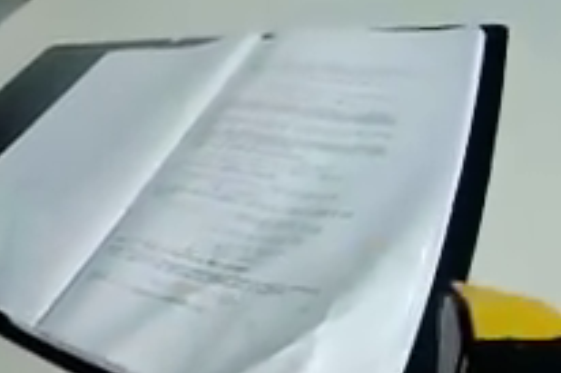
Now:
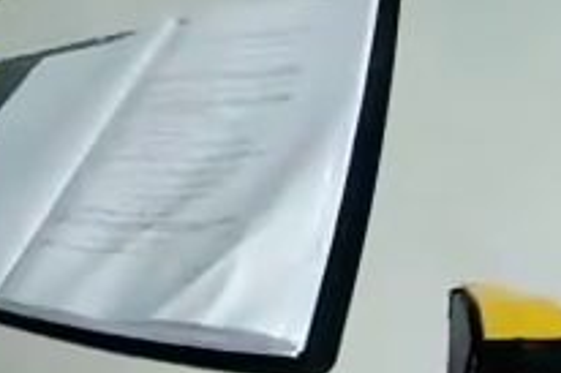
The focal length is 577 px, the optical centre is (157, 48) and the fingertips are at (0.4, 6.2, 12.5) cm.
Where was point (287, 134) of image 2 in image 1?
[378, 197]
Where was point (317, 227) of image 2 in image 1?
[405, 314]
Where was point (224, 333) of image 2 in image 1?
out of view
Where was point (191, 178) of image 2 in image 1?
[268, 229]
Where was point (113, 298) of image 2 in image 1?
[170, 357]
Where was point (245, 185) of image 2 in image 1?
[329, 250]
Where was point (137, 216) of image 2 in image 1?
[204, 263]
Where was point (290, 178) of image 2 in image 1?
[379, 251]
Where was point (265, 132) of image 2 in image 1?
[354, 189]
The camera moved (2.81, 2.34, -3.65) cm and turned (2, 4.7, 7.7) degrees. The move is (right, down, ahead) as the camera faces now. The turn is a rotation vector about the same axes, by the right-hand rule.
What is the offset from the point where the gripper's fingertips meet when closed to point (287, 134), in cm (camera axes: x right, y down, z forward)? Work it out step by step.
Match in image 1: (378, 197)
Lens distortion: too large to triangulate
Depth by eye ~ 31.8 cm
Right of the camera ~ 7.3 cm
Down from the camera ~ 4.9 cm
From the fingertips = (right, down, depth) - fingertips = (7.3, 4.9, 31.8) - (0.4, 6.2, 12.5) = (6.9, -1.3, 19.3) cm
Would closing now pinch that exact spot? no
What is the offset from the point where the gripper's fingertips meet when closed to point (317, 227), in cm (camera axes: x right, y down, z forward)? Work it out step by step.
Match in image 1: (405, 314)
Lens distortion: too large to triangulate
Depth by eye ~ 25.1 cm
Right of the camera ~ 7.4 cm
Down from the camera ~ 8.3 cm
From the fingertips = (right, down, depth) - fingertips = (7.4, 8.3, 25.1) - (0.4, 6.2, 12.5) = (7.0, 2.1, 12.6) cm
Would closing now pinch that exact spot? no
